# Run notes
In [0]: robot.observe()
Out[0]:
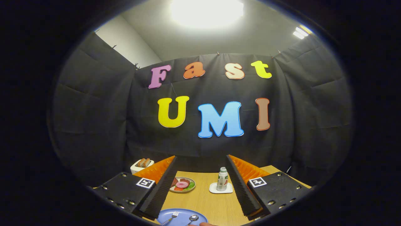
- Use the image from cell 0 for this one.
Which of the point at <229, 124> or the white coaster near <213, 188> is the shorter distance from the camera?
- the white coaster near <213, 188>
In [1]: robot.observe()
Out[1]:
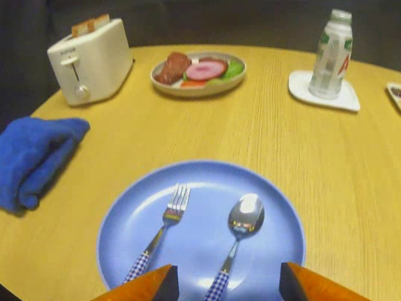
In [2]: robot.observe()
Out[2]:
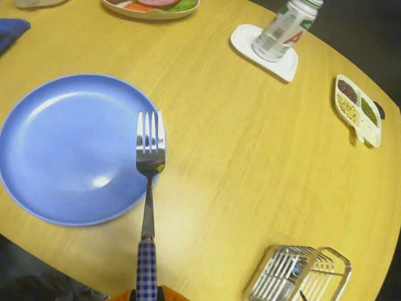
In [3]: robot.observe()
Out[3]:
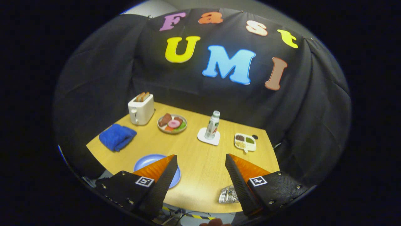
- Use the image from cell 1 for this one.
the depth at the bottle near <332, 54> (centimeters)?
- about 34.1 cm
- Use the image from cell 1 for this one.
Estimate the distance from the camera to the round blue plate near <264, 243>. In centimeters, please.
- about 21.7 cm
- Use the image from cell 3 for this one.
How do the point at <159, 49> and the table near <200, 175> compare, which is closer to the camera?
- the table near <200, 175>
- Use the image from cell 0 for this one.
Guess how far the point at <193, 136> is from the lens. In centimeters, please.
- about 76.7 cm
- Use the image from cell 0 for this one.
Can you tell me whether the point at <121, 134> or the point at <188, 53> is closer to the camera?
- the point at <121, 134>
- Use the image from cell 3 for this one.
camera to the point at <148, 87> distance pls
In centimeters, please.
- about 84.7 cm
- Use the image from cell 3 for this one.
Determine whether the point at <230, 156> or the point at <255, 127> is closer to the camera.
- the point at <230, 156>
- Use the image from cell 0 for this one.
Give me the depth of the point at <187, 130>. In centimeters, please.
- about 77.9 cm
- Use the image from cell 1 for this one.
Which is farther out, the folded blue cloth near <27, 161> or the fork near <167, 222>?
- the folded blue cloth
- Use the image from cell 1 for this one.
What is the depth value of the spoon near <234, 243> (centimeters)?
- about 22.2 cm
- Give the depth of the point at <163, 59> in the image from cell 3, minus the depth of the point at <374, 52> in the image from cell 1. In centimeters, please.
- 15.8 cm
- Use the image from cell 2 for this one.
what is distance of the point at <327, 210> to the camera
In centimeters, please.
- about 35.8 cm
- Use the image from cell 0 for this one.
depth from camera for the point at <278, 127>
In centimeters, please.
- about 66.4 cm
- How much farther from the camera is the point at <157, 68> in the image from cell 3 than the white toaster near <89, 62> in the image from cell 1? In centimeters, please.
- 30.3 cm
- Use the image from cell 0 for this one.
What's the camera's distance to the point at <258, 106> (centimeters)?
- about 71.6 cm
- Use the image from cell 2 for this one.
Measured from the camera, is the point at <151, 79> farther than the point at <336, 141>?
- no
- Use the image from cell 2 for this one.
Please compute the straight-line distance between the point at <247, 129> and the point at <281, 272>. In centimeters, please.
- about 22.8 cm
